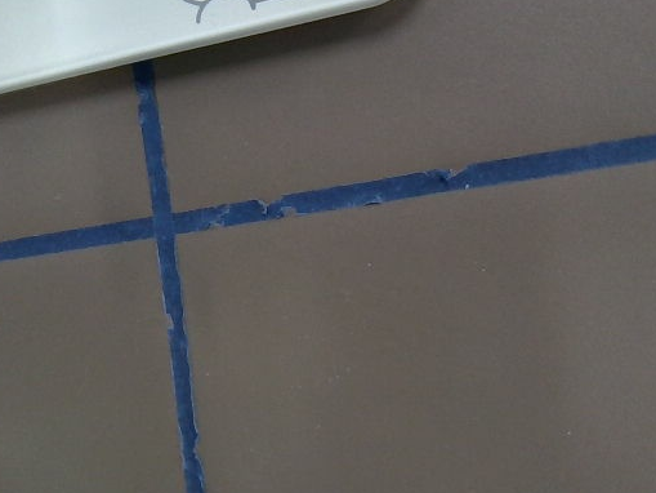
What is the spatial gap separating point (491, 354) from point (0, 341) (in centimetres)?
23.8

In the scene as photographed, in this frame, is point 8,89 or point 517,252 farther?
point 8,89

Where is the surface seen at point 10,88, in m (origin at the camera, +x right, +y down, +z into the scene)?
(-0.152, -0.076, 0.287)

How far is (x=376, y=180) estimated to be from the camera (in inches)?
9.94

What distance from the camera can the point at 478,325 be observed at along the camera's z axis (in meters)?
0.243

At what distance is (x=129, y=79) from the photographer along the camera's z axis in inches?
11.06

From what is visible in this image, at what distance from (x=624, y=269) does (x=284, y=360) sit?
0.474ft

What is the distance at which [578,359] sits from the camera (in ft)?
0.768

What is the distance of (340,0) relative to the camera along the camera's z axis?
24.8 centimetres

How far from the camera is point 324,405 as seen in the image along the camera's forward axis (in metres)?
0.260

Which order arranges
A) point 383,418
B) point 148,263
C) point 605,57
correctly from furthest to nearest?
1. point 148,263
2. point 383,418
3. point 605,57

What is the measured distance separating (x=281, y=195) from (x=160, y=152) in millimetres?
63

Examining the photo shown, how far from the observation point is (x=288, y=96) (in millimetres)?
262

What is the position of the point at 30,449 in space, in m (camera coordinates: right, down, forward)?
(-0.148, 0.101, 0.298)

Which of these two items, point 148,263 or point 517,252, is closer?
point 517,252

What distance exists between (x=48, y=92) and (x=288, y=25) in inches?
5.00

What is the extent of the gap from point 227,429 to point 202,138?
0.433ft

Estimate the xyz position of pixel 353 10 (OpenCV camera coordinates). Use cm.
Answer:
(1.1, -9.8, 24.7)

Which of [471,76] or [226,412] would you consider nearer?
[471,76]

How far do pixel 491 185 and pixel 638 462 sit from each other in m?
0.121

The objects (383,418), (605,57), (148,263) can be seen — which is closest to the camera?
(605,57)

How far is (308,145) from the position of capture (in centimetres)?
26.0

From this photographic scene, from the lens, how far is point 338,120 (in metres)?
0.256
